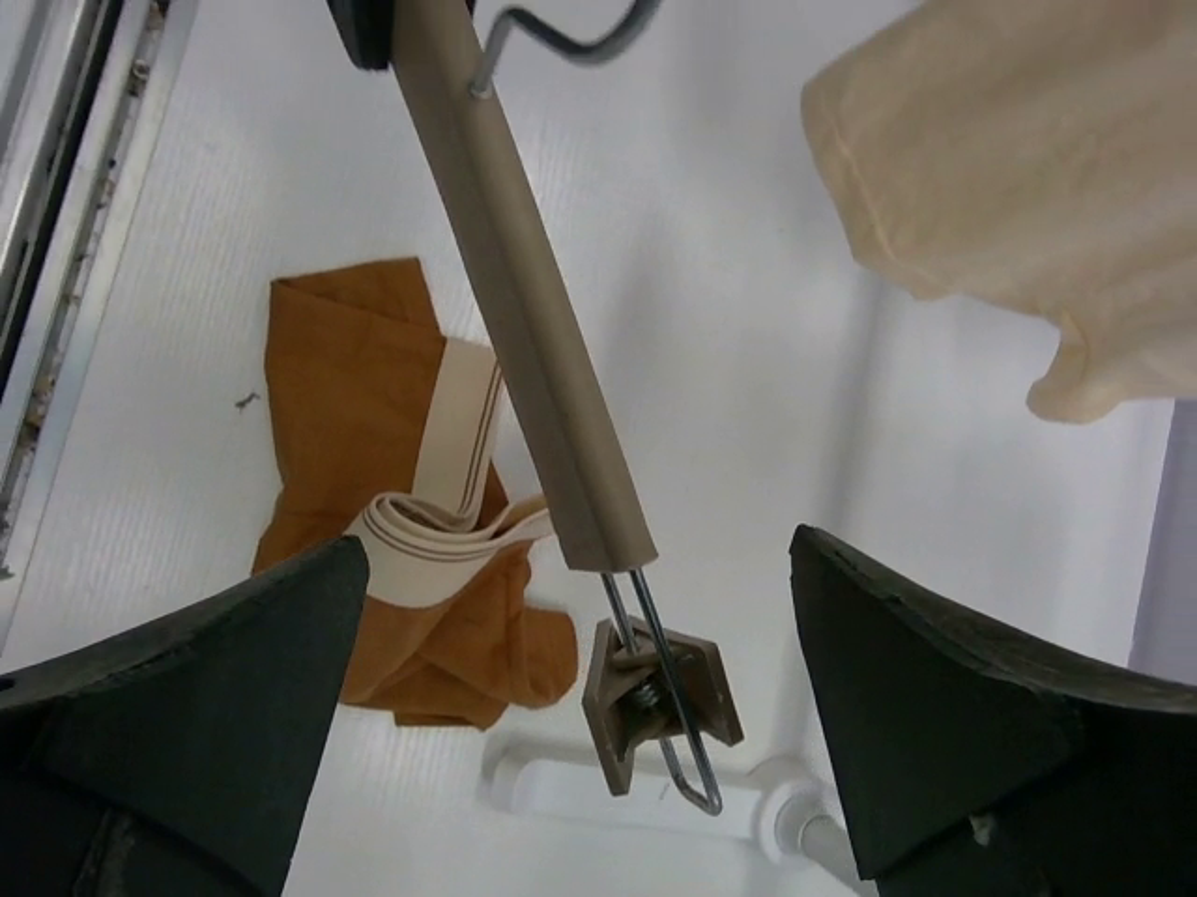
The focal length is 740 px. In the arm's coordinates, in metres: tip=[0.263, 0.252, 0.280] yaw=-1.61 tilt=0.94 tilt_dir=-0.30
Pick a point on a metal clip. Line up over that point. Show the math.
Metal clip: at (655, 694)
Going straight down, the gripper lands at: (573, 548)
Offset right in the image ≈ 0.017 m
Offset up in the image ≈ -0.031 m
Image right, in the arm's axes = (cos(yaw), sin(yaw)) = (cos(-1.61), sin(-1.61)) = (-0.039, -0.999)
Image up, in the arm's axes = (-sin(yaw), cos(yaw)) = (0.999, -0.039)
Move = offset right × image right + offset up × image up = 0.017 × (-0.039, -0.999) + (-0.031) × (0.999, -0.039) = (-0.032, -0.016) m
Goal = tip + move = (0.263, 0.252) + (-0.032, -0.016) = (0.231, 0.236) m
Length of the move = √((-0.032)² + (-0.016)²) = 0.036 m
Lined up before the move (within 0.02 m)? 0.036 ≥ 0.02, so no
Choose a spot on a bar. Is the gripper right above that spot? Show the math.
Bar: at (526, 281)
Going straight down, the gripper lands at: (573, 548)
Offset right in the image ≈ -0.011 m
Offset up in the image ≈ 0.053 m
Image right, in the arm's axes = (cos(yaw), sin(yaw)) = (cos(-1.61), sin(-1.61)) = (-0.039, -0.999)
Image up, in the arm's axes = (-sin(yaw), cos(yaw)) = (0.999, -0.039)
Move = offset right × image right + offset up × image up = -0.011 × (-0.039, -0.999) + 0.053 × (0.999, -0.039) = (0.053, 0.009) m
Goal = tip + move = (0.263, 0.252) + (0.053, 0.009) = (0.316, 0.261) m
Length of the move = √(0.053² + 0.009²) = 0.054 m
Lined up (within 0.02 m)? 0.054 ≥ 0.02, so no
